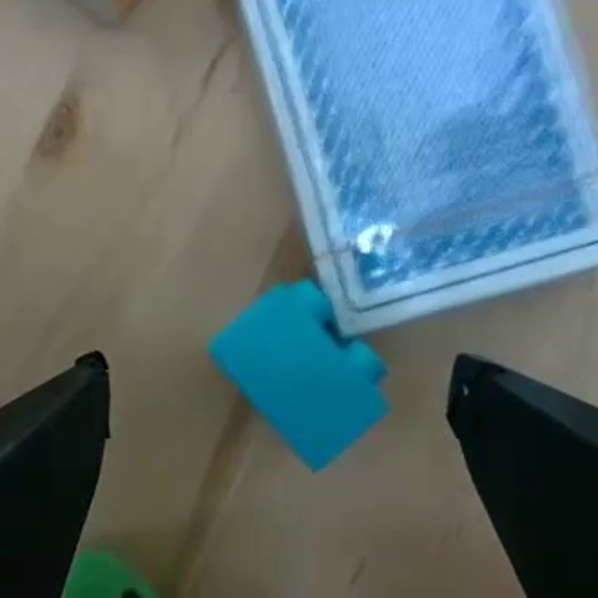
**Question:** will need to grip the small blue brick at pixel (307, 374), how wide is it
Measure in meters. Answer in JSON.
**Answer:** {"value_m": 0.020}

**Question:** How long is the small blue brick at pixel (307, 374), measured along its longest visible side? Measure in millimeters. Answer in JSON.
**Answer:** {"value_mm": 31}

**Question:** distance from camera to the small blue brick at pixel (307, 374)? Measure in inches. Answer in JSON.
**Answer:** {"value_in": 4.3}

